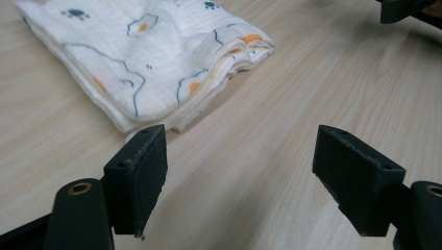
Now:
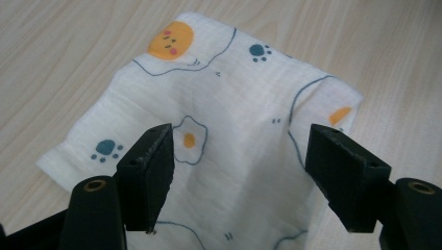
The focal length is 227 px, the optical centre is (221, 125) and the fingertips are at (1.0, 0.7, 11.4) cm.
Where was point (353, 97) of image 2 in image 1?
[265, 34]
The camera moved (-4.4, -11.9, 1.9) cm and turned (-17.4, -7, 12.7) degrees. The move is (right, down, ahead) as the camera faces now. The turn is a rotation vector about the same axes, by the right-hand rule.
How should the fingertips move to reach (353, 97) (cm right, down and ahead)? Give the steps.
In image 1: (265, 34)
Lens distortion: small
With the camera's turn undone = (265, 34) rotated by (17.4, 7, -12.7) degrees = (272, -78)
Shift in y = -78 - 97 = -175 px
Pixels from centre = -78 - 125 = -203 px
Depth = (focal length · move down - pixels from centre · move ahead) / shift = (227 · (-11.9) - (-203) · 1.9) / (-175) = (-2701.3 - (-385.7)) / (-175) = -2315.6 / (-175) = 13.2 cm
Right of the camera = (x - centre x) · depth / focal length = (353 - 221) · 13.2 / 227 = 7.7 cm
Down from the camera = (y - centre y) · depth / focal length = (97 - 125) · 13.2 / 227 = -1.6 cm
From the fingertips = (right, down, depth) - fingertips = (7.7, -1.6, 13.2) - (1.0, 0.7, 11.4) = (6.7, -2.3, 1.8) cm
Between the fingers? no
